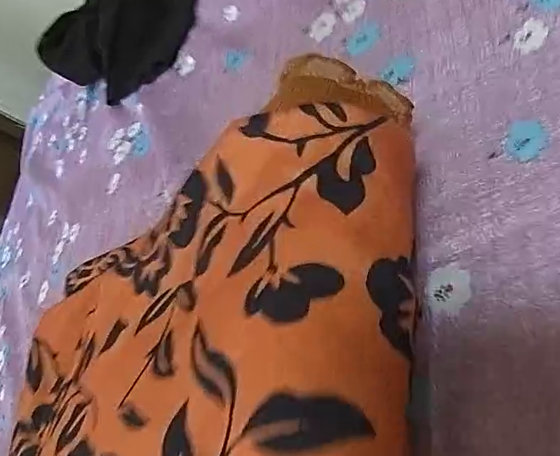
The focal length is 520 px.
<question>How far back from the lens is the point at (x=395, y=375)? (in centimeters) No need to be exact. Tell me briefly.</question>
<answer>Roughly 13cm.</answer>
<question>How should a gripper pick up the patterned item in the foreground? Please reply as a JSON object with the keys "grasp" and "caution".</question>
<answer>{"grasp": "Pinch a fold of the fabric gently and lift it slowly.", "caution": "Avoid catching the sheet underneath or pulling on the lace-like trim."}</answer>
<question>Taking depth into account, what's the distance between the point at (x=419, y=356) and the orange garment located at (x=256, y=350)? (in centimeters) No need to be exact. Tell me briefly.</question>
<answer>Estimated: 6cm.</answer>
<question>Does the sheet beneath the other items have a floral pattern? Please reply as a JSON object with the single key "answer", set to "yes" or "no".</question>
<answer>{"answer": "yes"}</answer>
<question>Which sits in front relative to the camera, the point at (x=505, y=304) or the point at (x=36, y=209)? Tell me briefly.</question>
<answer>Closer: the point at (x=505, y=304)</answer>
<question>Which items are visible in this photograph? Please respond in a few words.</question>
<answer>Orange and black patterned fabric, floral bedsheet, black cloth.</answer>
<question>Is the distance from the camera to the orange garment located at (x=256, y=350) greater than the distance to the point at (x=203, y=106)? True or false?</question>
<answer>false</answer>
